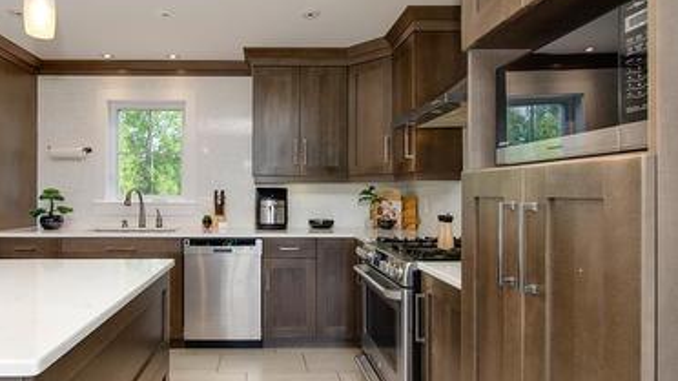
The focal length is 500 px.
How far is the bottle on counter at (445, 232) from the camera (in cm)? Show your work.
Edges: (444, 214), (446, 250)
Physical size ~ 20.0 cm
Size in pixels = sqrt((446 - 444)**2 + (250 - 214)**2) = 36 px
Depth = focal length * physical size / size in pixels = 500 * 20.0 / 36 = 277.8 cm
